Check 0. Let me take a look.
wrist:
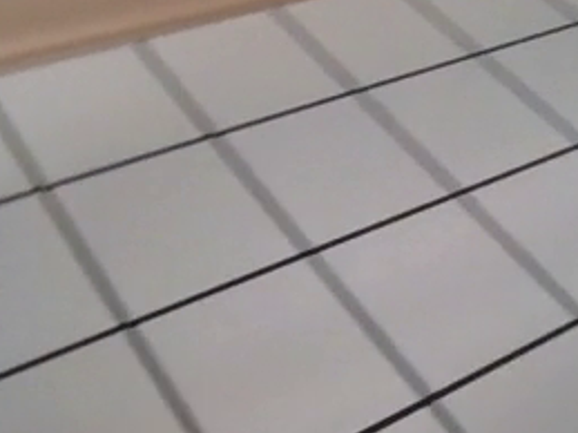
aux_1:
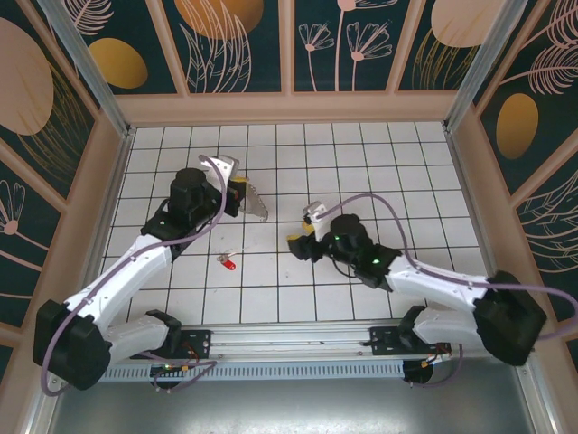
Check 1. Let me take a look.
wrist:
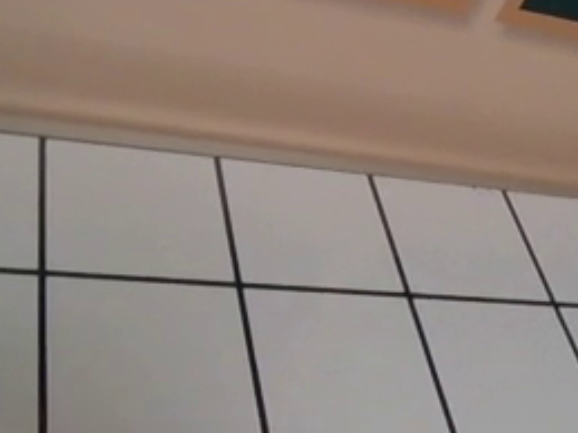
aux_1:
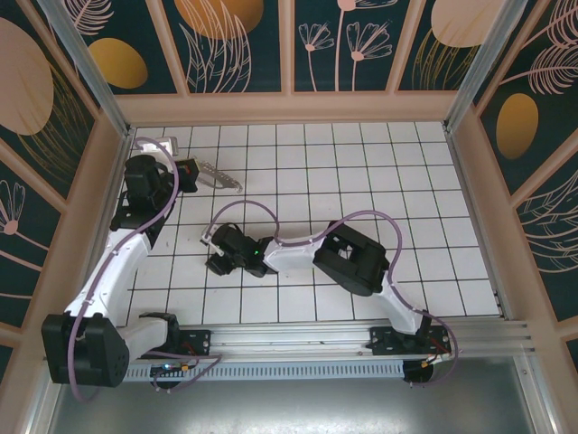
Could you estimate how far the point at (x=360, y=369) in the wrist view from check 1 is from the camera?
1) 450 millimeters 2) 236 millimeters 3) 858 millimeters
1)
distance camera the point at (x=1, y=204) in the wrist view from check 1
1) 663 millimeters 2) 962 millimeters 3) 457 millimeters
3)
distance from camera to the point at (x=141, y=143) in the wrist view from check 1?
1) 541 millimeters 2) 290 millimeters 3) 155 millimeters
1)
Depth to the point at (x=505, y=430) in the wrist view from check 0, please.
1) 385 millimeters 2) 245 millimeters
1)
